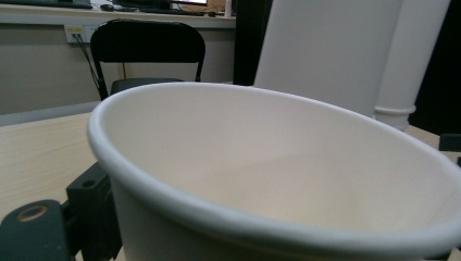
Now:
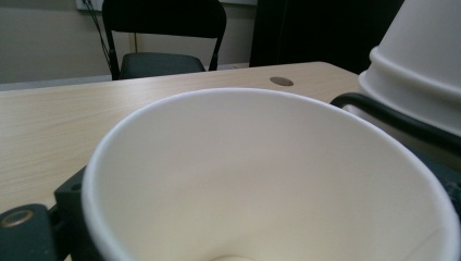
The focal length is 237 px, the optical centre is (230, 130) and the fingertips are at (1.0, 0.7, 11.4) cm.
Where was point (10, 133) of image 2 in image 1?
[12, 160]
